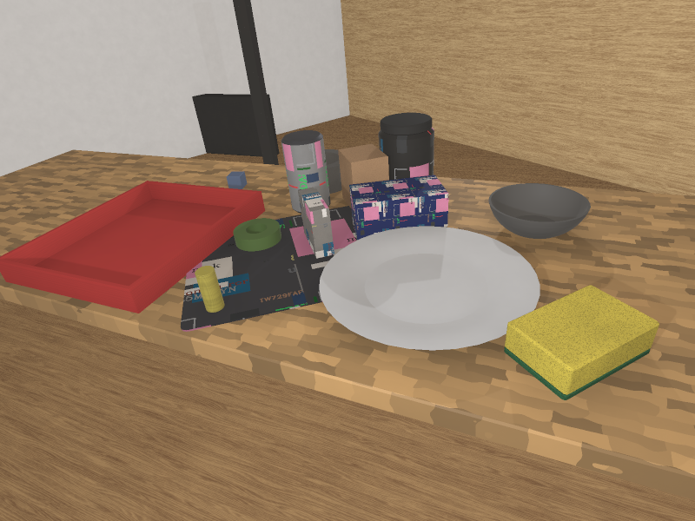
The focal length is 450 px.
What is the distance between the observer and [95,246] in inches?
27.68

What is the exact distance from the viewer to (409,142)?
2.230 ft

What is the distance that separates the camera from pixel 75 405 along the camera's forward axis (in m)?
1.574

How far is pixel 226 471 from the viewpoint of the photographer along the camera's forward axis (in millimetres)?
1305

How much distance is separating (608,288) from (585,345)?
0.522ft

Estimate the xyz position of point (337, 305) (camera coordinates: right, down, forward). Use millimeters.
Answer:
(-11, 50, 497)

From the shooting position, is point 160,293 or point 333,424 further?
point 333,424

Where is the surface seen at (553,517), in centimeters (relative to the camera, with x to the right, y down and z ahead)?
(51.7, 64.5, 111.9)

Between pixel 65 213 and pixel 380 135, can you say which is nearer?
pixel 380 135

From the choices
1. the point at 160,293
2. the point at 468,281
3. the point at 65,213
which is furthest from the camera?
the point at 65,213

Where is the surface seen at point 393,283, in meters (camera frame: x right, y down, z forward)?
(0.056, 0.028, 0.542)

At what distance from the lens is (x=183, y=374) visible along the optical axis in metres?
1.660

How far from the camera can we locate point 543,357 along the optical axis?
1.272 ft

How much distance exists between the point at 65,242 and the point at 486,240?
63.9 centimetres

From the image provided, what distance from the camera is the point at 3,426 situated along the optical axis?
152.1 centimetres

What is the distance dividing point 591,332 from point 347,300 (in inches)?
9.64

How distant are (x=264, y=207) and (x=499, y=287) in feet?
1.436

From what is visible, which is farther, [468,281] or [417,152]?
[417,152]

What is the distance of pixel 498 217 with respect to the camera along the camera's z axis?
1.994 ft

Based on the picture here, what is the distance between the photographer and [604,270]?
538 mm

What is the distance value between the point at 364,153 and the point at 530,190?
0.259 m

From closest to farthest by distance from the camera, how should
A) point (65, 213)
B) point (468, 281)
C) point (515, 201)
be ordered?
1. point (468, 281)
2. point (515, 201)
3. point (65, 213)

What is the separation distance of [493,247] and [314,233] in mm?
232
